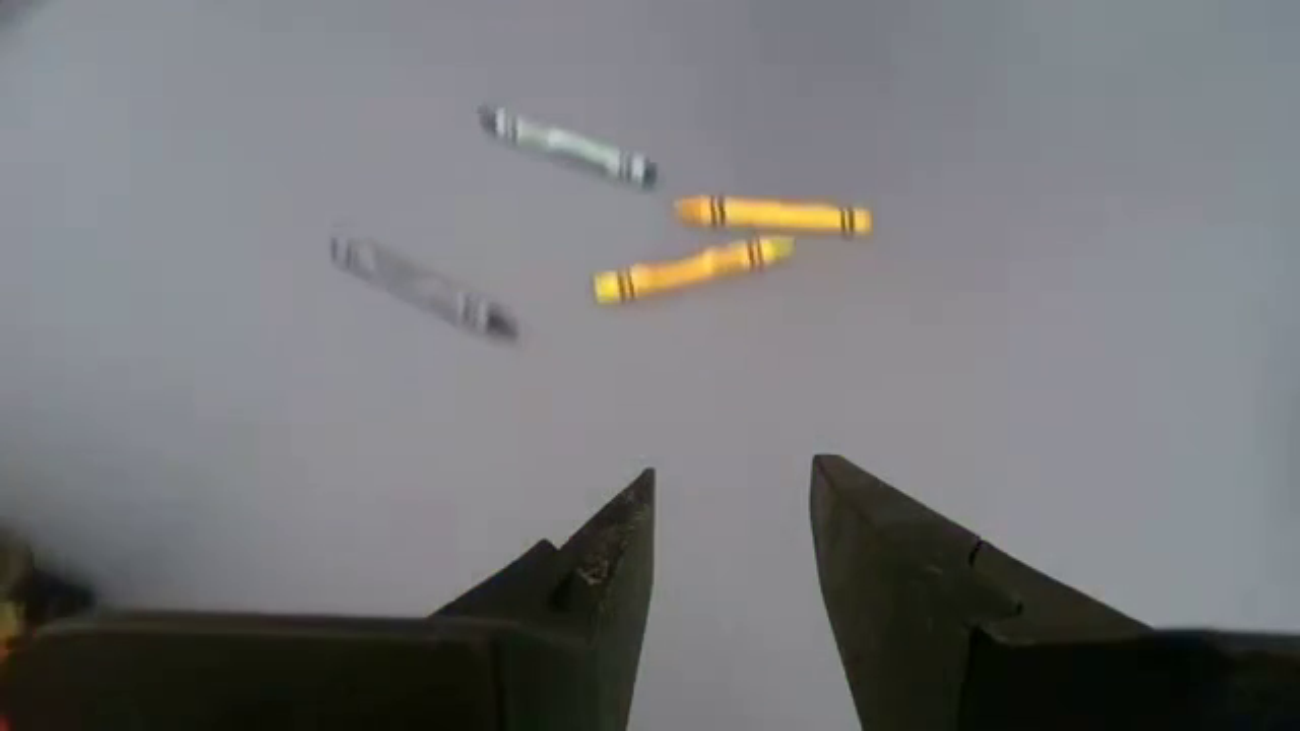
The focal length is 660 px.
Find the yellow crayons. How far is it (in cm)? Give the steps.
Location: (716, 264)
Opposite edges: (593, 292), (795, 245)
Span in the image = √((795 − 593)² + (292 − 245)²) = 207 px
True span ≈ 9.5 cm
Distance from the camera = focal length × true span ÷ span in the image = 660 × 9.5 ÷ 207 = 30.3 cm
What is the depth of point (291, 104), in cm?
32.5
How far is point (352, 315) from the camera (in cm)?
28.1
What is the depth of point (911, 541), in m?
0.074
